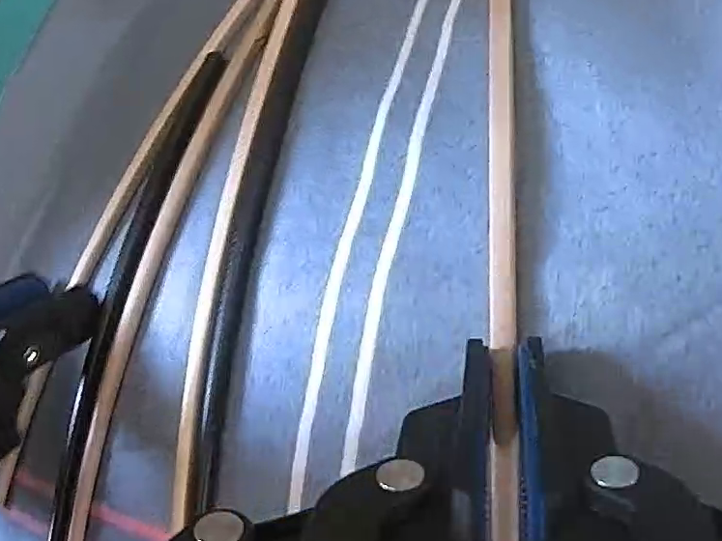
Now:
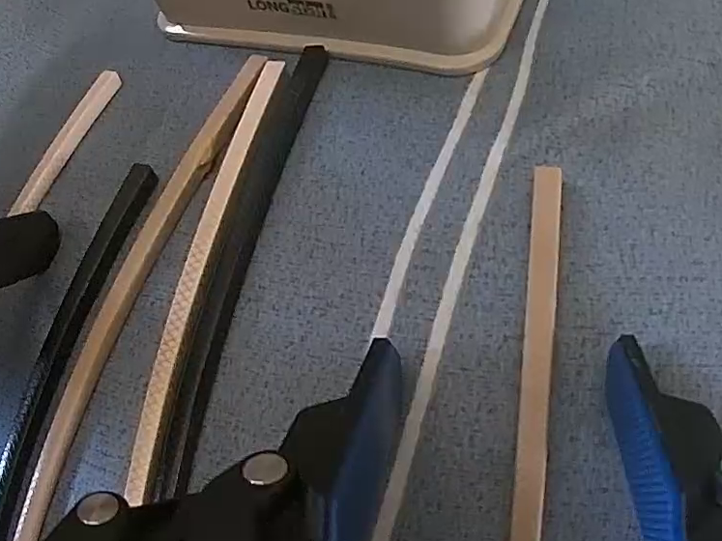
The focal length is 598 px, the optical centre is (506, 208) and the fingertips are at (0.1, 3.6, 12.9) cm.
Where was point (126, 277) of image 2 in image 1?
[199, 136]
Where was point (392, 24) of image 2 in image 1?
out of view
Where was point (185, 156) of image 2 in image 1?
[244, 36]
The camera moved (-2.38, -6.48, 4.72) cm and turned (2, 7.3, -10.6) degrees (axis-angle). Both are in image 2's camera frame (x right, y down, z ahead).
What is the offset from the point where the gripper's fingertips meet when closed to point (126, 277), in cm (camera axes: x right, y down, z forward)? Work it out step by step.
In image 1: (199, 136)
Lens distortion: too large to triangulate
Depth by eye: about 13.2 cm
Right of the camera: about -9.9 cm
Down from the camera: about 1.8 cm
From the fingertips = (right, down, depth) - fingertips = (-9.9, 1.8, 13.2) - (0.1, 3.6, 12.9) = (-10.0, -1.8, 0.3) cm
Between the fingers? no
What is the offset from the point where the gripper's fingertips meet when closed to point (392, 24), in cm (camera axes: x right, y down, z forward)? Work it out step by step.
In image 1: out of view, so can't triangulate
Depth by eye: about 16.6 cm
Right of the camera: about -3.3 cm
Down from the camera: about -5.4 cm
From the fingertips = (right, down, depth) - fingertips = (-3.3, -5.4, 16.6) - (0.1, 3.6, 12.9) = (-3.4, -9.0, 3.7) cm
Between the fingers? no
